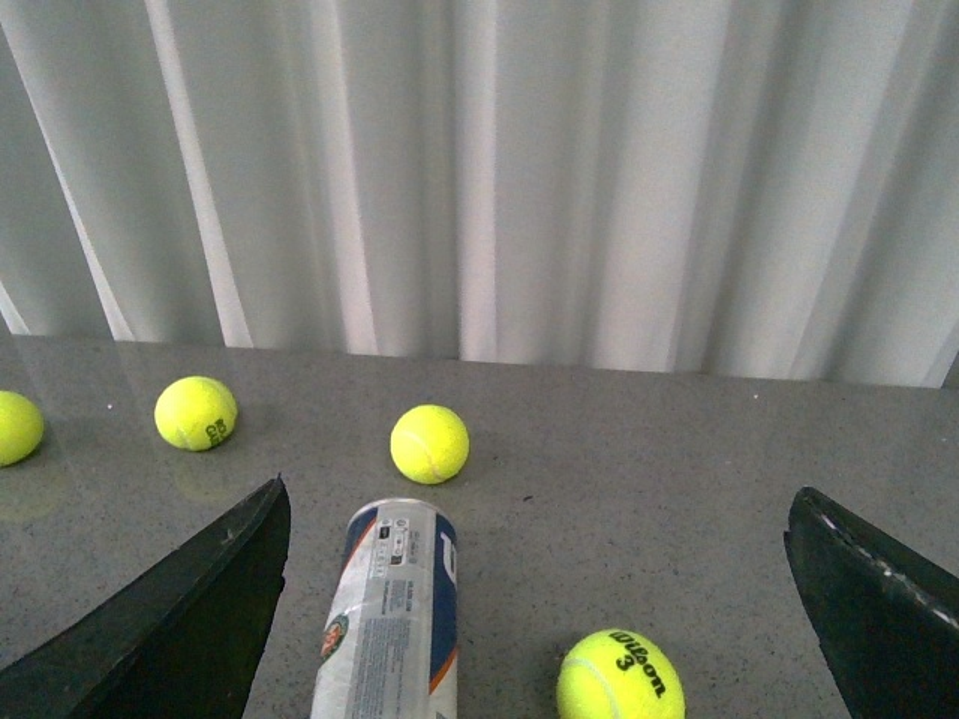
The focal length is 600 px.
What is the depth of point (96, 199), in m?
0.645
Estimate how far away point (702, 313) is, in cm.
70.3
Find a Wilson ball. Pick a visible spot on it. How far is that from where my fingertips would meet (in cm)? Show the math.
Where the fingertips would meet: pixel (527, 500), depth ≈ 10.0 cm
Wilson ball: pixel (618, 679), depth ≈ 30.2 cm
Forward = object depth - fingertip depth = 30.2 - 10.0 = 20.2 cm
Right of the fingertips ≈ 6.2 cm
Down from the fingertips ≈ 13.7 cm
Distance = sqrt(forward^2 + right^2 + down^2) = sqrt(20.2^2 + 6.2^2 + 13.7^2) = 25.2 cm
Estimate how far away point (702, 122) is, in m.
0.554
